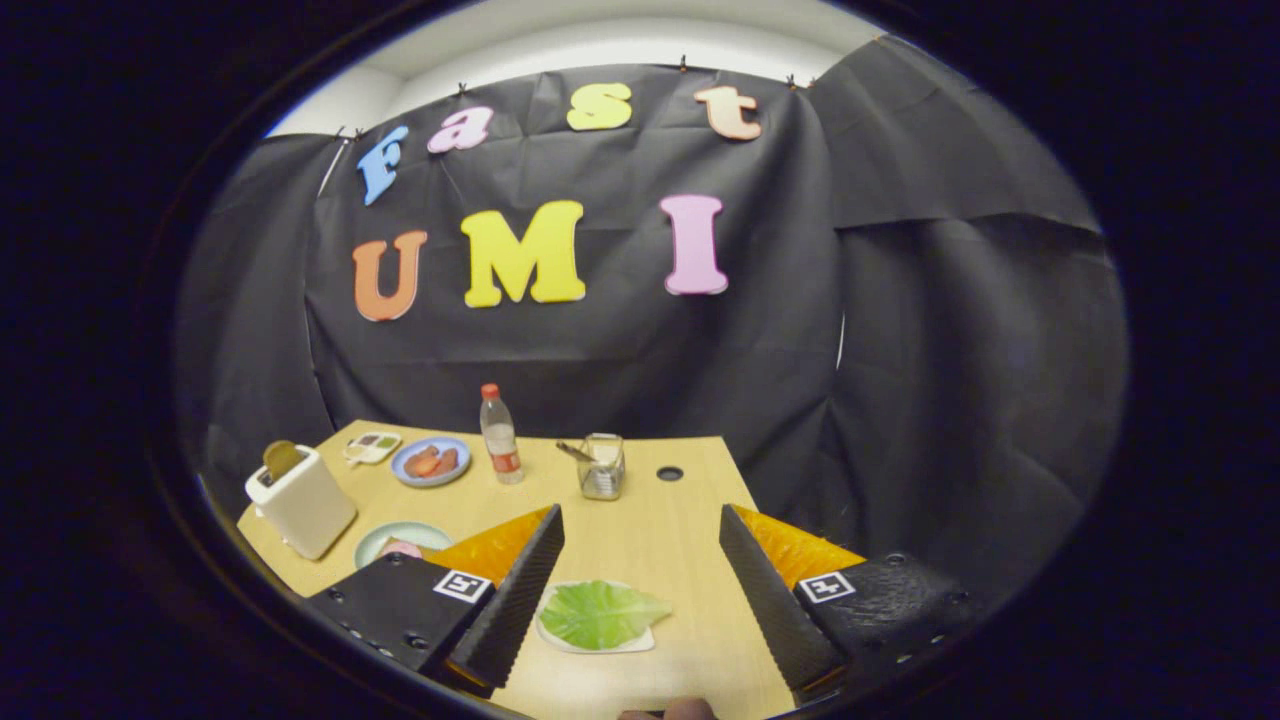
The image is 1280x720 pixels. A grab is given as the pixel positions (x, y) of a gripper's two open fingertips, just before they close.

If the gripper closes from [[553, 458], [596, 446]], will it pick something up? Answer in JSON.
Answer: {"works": true}

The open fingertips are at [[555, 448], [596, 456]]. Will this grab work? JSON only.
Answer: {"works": false, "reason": "slips"}

